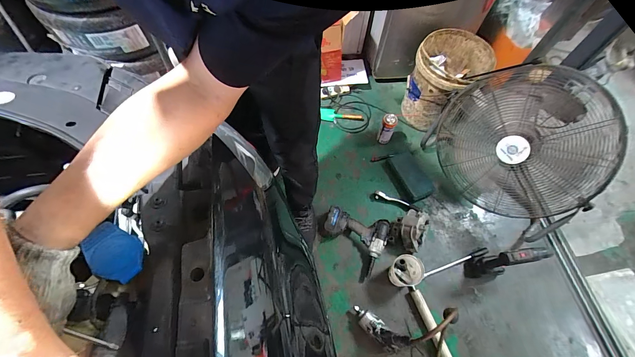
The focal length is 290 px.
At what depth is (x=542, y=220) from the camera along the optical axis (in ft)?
3.914

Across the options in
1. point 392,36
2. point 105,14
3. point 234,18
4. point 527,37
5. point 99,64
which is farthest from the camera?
point 392,36

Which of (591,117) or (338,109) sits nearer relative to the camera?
(591,117)

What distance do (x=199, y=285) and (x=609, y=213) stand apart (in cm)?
168.6

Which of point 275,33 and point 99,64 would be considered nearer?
point 275,33

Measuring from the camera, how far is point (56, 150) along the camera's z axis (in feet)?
2.015

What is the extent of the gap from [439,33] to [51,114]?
4.168 ft

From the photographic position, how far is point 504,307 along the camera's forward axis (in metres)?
1.159

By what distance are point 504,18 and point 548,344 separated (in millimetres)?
1296

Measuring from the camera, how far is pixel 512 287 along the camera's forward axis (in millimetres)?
1165

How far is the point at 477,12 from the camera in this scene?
47.17 inches

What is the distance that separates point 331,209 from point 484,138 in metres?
0.642

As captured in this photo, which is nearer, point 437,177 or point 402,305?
point 402,305

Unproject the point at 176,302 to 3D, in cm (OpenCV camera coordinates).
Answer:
(-16.2, 14.4, 33.7)

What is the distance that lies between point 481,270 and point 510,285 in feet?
0.478

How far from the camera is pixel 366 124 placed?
1.448 metres

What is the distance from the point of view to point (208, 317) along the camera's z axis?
1.055ft

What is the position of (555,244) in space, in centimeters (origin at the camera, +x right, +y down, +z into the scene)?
(104.0, 28.7, 127.4)

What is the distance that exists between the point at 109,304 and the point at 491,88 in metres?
1.245

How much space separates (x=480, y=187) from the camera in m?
1.340

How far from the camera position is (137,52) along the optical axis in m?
1.257

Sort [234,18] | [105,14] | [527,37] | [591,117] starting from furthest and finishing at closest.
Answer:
1. [527,37]
2. [105,14]
3. [591,117]
4. [234,18]

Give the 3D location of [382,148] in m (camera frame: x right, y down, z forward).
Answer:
(0.309, -0.145, 1.387)
